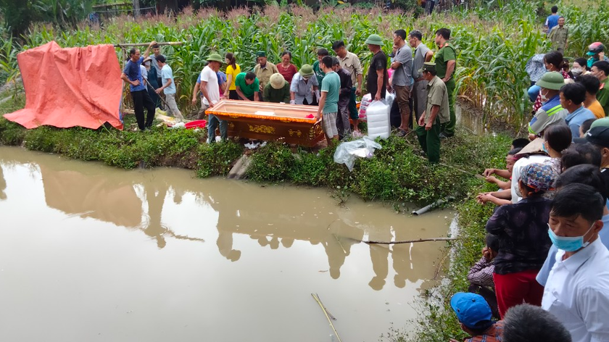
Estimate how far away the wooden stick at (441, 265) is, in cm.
499.8
